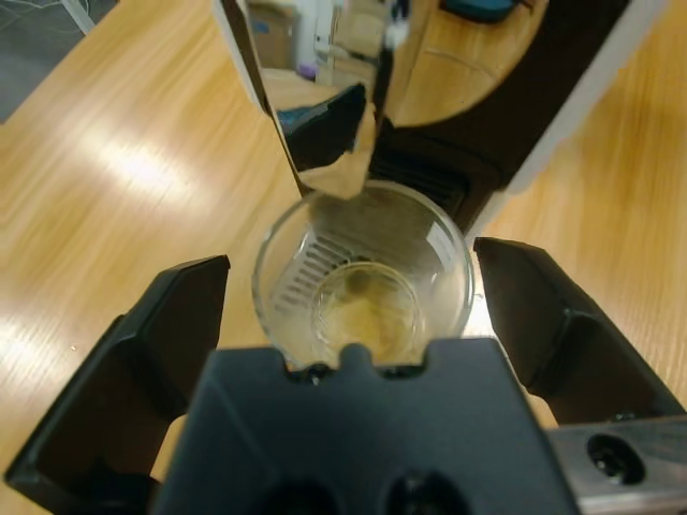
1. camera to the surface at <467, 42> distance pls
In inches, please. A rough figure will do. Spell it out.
Three inches.
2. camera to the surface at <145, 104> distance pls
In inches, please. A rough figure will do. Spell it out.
Eleven inches.
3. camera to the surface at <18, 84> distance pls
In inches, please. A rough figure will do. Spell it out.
Fifty-four inches.
